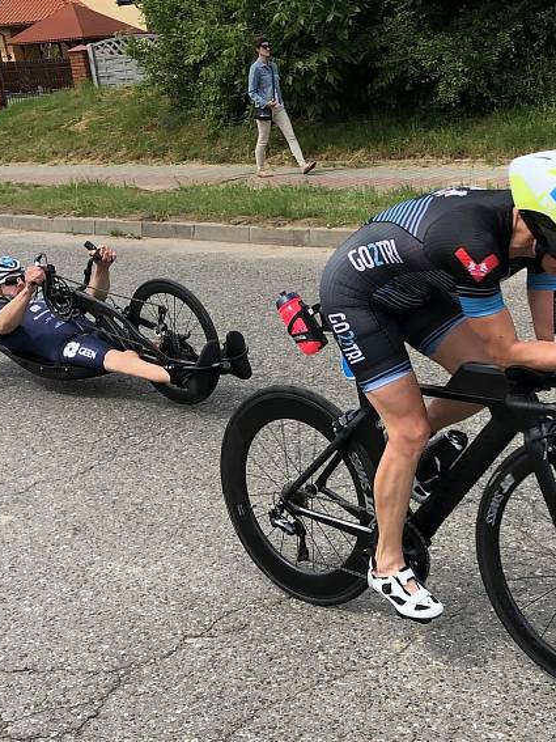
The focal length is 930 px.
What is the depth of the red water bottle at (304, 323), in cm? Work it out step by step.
Edge pixels: (285, 291), (317, 353)
Physical span ≈ 23.8 cm
Apparent span = √((317 − 285)² + (353 − 291)²) = 70 px
Depth = focal length × physical span / apparent span = 930 × 23.8 / 70 = 316.2 cm
